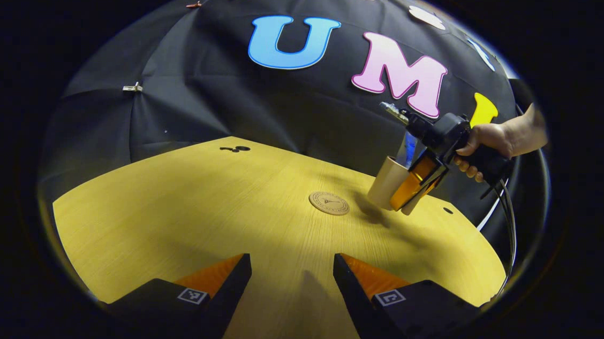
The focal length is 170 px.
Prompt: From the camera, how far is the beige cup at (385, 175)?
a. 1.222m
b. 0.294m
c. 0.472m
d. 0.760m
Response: b

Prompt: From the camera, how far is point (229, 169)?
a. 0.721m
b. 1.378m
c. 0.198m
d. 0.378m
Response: d

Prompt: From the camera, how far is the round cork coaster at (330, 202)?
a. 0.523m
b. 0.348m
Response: b

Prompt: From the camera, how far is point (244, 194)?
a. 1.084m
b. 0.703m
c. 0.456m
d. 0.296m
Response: d

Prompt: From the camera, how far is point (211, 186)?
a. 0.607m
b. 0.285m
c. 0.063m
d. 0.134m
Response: b

